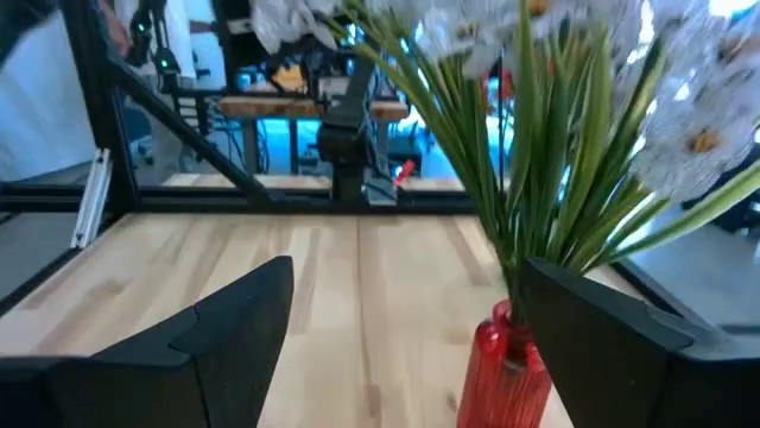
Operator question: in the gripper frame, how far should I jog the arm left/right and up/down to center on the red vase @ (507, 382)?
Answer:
6.3cm right, 11.1cm down
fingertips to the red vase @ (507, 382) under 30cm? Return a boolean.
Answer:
true
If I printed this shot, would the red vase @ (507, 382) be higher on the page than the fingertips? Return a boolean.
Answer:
false
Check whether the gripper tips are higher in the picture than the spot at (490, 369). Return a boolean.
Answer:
true
